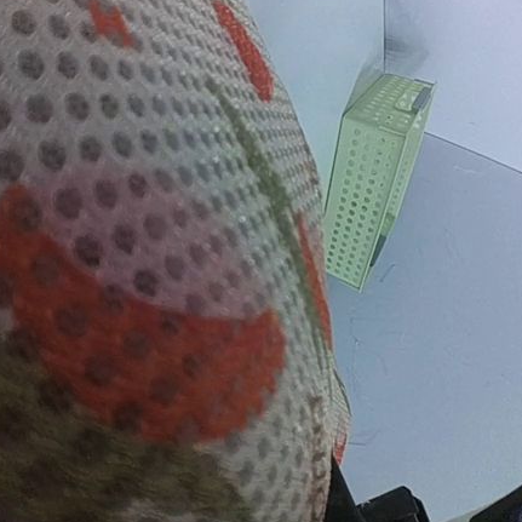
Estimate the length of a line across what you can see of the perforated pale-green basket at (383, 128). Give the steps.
Actual size ≈ 31.4 cm
Edges: (344, 281), (395, 76)
Size in pixels = √((395 − 344)² + (281 − 76)²) = 211 px
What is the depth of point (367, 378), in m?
0.720
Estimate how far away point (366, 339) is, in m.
0.738
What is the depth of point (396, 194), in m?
0.730
